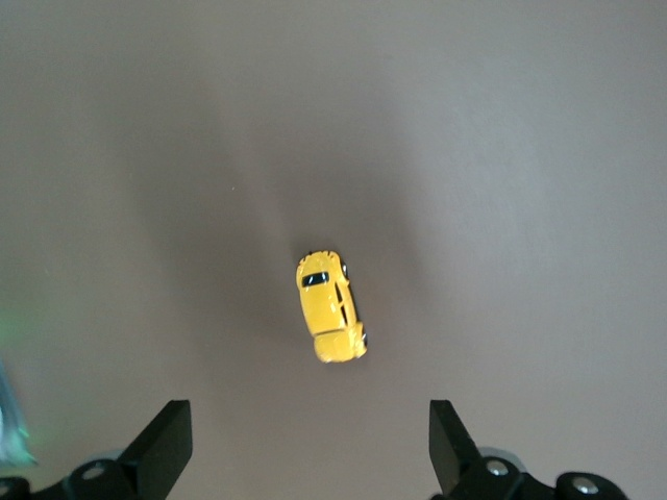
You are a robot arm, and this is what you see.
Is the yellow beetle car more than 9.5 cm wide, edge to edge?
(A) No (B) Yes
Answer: A
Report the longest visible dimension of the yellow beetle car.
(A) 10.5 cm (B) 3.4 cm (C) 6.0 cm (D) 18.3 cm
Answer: A
